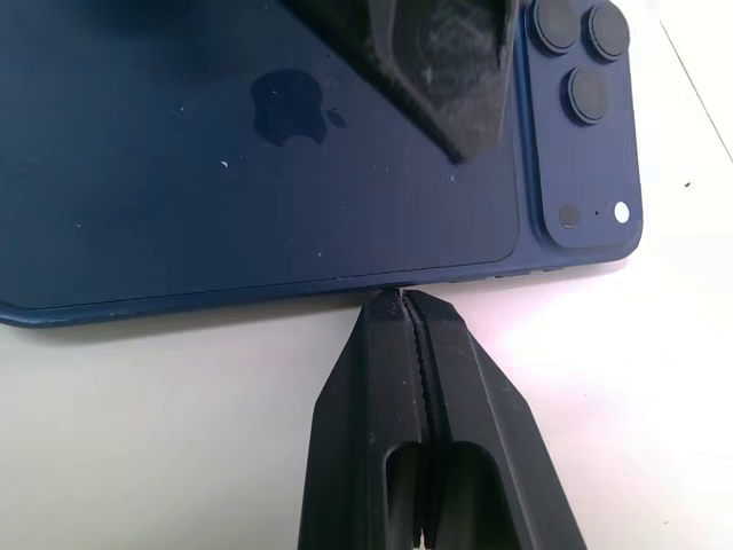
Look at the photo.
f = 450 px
Need depth of the surface at (659, 250) from the camera. Use cm. Return JSON. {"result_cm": 15.0}
How much more distant than the surface at (65, 150) is the surface at (620, 379)? Use cm. Return JSON. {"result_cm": 4.5}
When you look at this picture and think about how far things are from the camera, which would you say is nearer, the surface at (146, 332) or the surface at (600, 313)? Return JSON. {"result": "surface at (146, 332)"}
